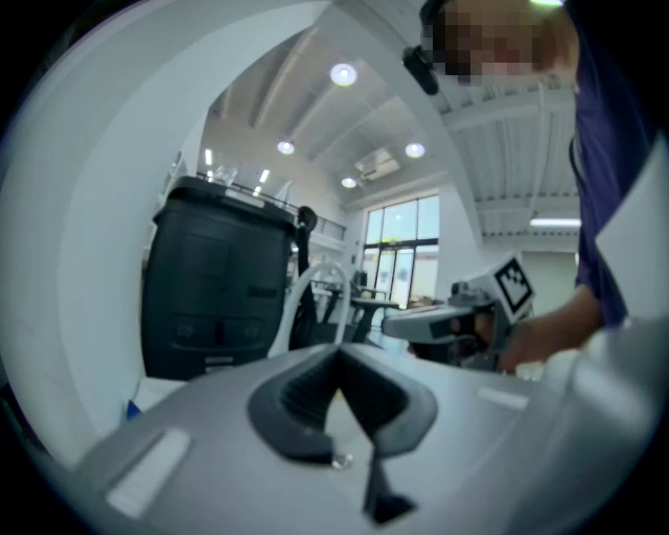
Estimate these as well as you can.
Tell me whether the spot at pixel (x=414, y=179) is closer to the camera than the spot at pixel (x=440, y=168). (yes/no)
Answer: no
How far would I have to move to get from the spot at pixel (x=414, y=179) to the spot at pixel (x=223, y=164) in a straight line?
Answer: About 6.13 metres.
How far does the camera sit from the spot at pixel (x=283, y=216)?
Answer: I'd estimate 0.54 metres.
